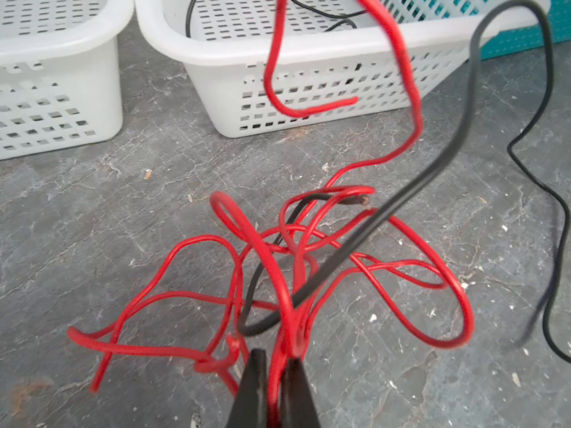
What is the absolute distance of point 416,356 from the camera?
19.3cm

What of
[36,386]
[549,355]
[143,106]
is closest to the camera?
[36,386]

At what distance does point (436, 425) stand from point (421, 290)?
7.1 centimetres

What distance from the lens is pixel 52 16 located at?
282 millimetres

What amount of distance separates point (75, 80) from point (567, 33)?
506 mm

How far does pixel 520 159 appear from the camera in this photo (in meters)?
0.28

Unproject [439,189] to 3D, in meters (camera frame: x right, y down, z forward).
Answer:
(0.124, -0.019, 0.254)

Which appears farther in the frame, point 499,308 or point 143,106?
point 143,106

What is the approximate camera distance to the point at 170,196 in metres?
0.22

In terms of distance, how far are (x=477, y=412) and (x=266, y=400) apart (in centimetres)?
16.9

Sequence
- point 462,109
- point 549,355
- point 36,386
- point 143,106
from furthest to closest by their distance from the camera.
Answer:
1. point 462,109
2. point 143,106
3. point 549,355
4. point 36,386

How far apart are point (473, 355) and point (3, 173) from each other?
34.0 centimetres

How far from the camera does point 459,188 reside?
25.7 cm

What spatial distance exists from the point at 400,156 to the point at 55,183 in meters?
0.27

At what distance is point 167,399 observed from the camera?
0.17m

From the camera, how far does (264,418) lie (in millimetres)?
71

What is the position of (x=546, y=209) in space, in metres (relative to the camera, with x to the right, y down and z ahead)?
(0.211, -0.004, 0.258)

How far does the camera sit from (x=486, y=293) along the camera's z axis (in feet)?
0.72

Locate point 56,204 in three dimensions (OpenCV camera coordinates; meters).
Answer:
(-0.162, -0.007, 0.203)

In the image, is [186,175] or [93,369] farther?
[186,175]

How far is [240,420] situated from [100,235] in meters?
0.18

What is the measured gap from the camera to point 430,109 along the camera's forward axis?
0.976 feet
